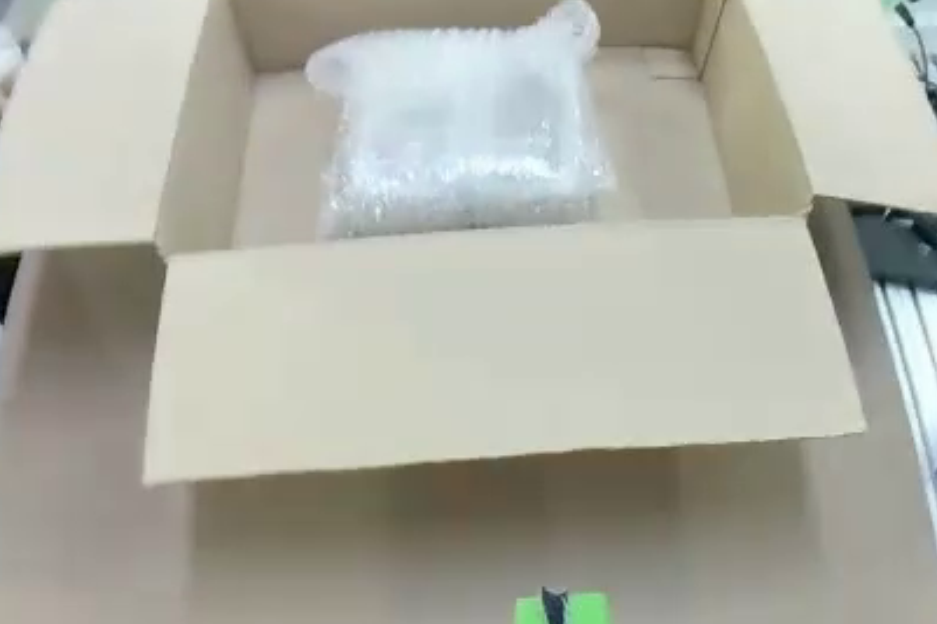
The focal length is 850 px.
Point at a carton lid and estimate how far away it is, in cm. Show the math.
Pixel: (396, 351)
Edge pixels: (154, 368), (835, 320)
Span in the image = √((835 − 154)² + (368 − 320)²) = 683 px
True span ≈ 33.8 cm
Distance = focal length × true span ÷ span in the image = 850 × 33.8 ÷ 683 = 42.1 cm
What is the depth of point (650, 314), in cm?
40.1
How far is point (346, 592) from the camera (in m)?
0.45
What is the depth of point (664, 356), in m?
0.39
